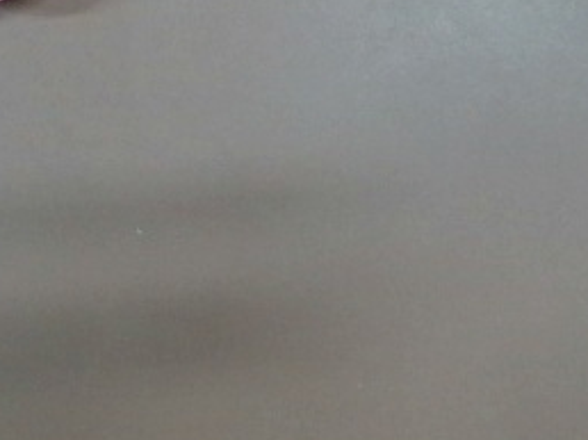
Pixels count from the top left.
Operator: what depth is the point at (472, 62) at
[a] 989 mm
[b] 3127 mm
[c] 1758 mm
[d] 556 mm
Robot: [d]
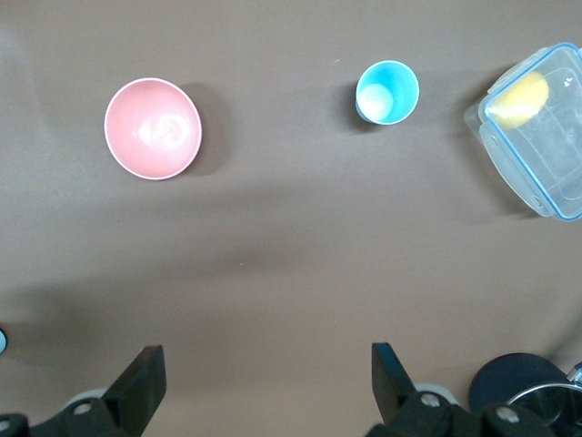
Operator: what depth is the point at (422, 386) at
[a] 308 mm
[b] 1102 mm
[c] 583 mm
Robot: [c]
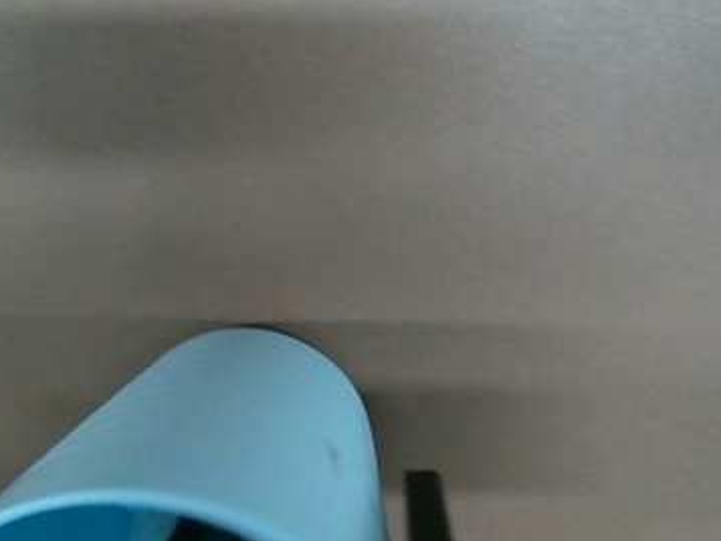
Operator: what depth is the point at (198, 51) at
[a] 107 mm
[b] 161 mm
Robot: [b]
